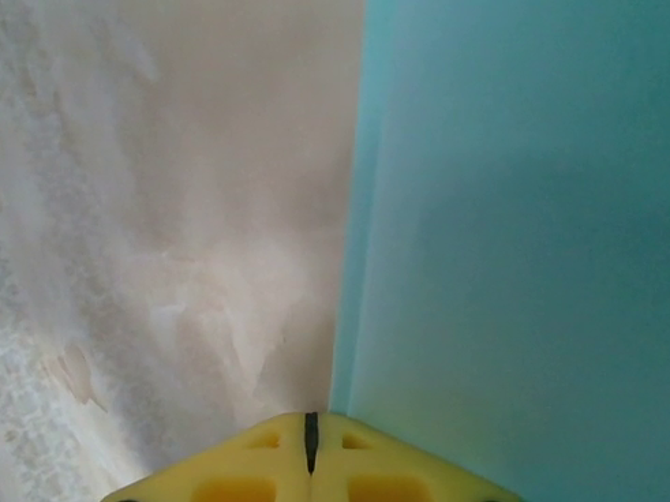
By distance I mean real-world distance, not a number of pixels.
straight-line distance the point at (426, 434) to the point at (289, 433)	2 centimetres
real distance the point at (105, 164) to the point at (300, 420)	8 centimetres
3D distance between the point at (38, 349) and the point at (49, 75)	15 centimetres
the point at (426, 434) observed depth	8 centimetres
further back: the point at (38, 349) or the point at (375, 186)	the point at (38, 349)
